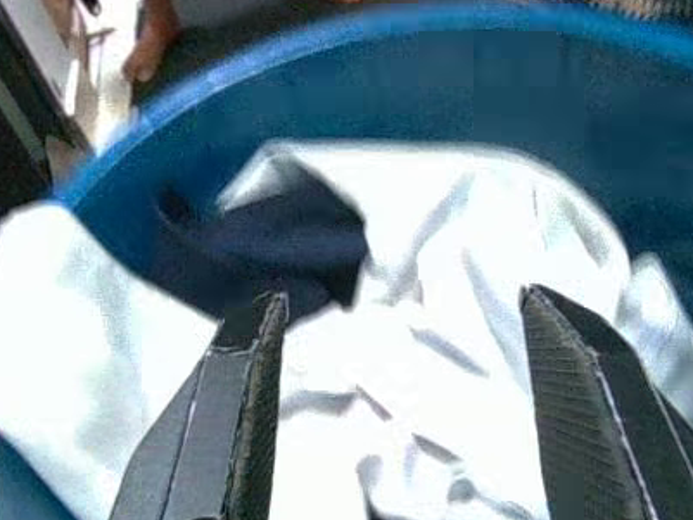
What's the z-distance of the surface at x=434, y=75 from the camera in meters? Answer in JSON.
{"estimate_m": 0.323}
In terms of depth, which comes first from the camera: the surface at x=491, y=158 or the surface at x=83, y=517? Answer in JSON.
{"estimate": "surface at x=83, y=517"}
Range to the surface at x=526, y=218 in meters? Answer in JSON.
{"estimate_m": 0.321}
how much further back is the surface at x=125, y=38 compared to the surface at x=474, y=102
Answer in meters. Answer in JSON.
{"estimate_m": 1.170}
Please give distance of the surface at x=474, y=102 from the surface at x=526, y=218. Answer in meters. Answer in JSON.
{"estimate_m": 0.058}
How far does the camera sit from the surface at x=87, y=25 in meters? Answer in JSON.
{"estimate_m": 1.512}
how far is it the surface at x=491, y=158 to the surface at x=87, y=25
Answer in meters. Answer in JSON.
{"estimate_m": 1.416}
